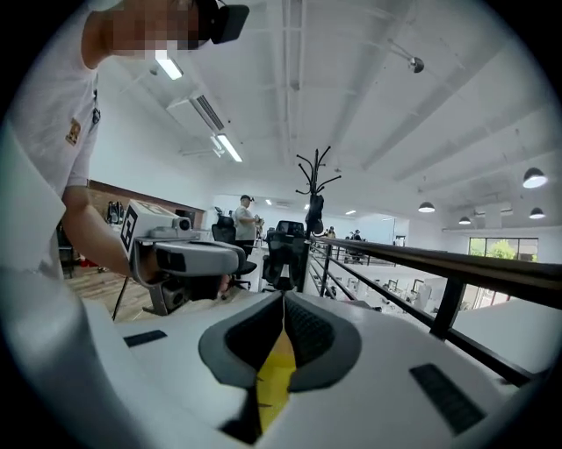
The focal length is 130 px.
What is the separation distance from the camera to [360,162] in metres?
4.191

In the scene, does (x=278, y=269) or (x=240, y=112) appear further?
(x=240, y=112)

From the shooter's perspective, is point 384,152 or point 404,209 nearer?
point 384,152

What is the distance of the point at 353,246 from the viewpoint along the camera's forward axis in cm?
88.3

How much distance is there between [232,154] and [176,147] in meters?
1.766

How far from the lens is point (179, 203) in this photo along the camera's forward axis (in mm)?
3560

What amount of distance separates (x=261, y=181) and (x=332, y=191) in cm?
274.5

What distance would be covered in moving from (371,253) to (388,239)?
267.95 inches

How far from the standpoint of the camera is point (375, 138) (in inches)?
115.58

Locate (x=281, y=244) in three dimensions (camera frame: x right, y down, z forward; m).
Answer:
(0.000, 0.222, 1.579)

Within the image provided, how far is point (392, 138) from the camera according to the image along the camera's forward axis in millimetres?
2662

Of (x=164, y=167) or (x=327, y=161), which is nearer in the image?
(x=164, y=167)

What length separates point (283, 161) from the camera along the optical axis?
4780 mm

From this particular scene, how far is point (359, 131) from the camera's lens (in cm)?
283.4

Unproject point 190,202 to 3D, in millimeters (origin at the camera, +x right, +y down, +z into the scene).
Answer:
(-3103, -804, 3995)

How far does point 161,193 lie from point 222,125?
2443 millimetres

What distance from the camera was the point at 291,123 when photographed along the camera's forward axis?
286.0cm

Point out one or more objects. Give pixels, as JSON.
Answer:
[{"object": "coat stand", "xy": [314, 188]}]
